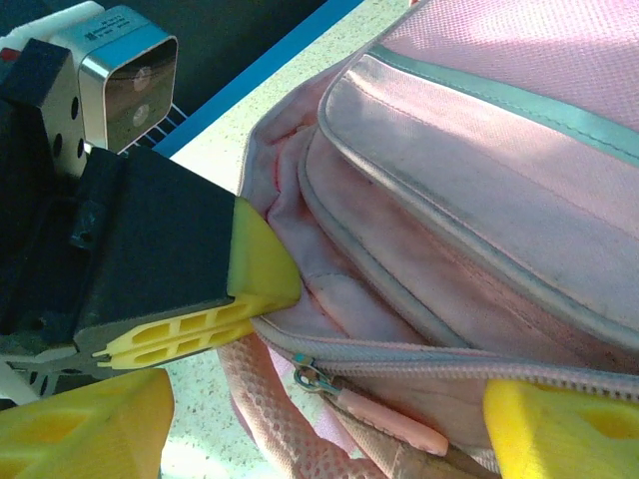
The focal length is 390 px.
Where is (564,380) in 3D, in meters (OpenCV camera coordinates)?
(0.048, 0.027, 0.076)

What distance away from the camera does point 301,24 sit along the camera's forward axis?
468 millimetres

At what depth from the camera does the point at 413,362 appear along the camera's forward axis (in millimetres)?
98

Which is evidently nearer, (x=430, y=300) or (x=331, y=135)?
(x=430, y=300)

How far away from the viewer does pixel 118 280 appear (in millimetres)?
98

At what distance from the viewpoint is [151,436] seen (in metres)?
0.08

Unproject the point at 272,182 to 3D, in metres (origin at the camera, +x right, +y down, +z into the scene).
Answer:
(-0.024, -0.031, 0.194)

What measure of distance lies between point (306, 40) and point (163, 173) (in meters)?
0.39

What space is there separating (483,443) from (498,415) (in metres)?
0.03

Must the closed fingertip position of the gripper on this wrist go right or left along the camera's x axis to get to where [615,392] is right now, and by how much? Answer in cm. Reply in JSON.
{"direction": "right", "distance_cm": 5.3}

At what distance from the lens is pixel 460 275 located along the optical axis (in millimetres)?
135

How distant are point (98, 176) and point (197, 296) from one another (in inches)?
1.88

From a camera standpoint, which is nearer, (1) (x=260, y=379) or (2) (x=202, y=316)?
(2) (x=202, y=316)

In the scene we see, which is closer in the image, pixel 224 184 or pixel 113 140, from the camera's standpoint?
pixel 113 140

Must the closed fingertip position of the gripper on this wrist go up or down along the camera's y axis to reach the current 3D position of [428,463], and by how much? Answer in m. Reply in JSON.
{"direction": "down", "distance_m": 0.028}

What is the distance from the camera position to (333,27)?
0.41 m

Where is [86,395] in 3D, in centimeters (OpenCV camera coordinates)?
(-4.6, 3.0, 7.6)

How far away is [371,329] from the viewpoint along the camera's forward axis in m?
0.14

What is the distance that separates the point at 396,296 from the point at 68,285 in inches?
4.01

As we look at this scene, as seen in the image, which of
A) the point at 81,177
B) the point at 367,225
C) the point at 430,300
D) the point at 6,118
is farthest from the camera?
the point at 367,225

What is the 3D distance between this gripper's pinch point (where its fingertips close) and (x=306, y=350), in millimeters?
25

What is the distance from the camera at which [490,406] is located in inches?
3.55

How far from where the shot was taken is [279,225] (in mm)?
177

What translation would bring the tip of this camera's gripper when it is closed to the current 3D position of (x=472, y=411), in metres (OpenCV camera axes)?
(0.039, 0.010, 0.011)

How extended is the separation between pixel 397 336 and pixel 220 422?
0.591ft

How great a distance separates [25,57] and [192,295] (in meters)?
0.07

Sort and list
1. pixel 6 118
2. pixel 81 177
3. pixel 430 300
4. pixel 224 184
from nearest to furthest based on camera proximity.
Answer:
pixel 6 118 < pixel 81 177 < pixel 430 300 < pixel 224 184
